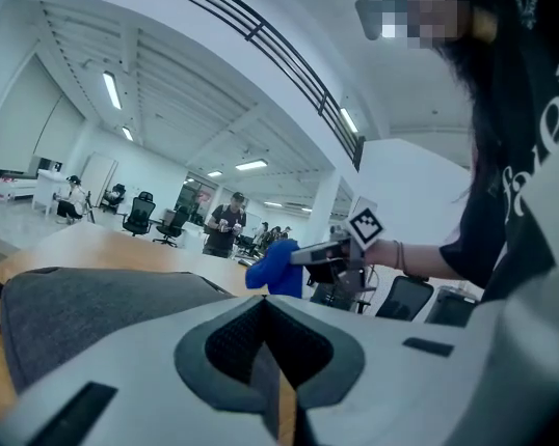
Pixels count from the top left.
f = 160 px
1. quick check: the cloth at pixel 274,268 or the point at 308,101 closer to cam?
the cloth at pixel 274,268
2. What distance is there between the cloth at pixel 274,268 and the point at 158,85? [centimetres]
330.6 cm
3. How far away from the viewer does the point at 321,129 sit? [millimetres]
2185 mm
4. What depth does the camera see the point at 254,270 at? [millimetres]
313 mm
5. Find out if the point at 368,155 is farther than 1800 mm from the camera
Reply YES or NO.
YES
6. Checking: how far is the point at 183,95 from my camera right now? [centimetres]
184.0 cm
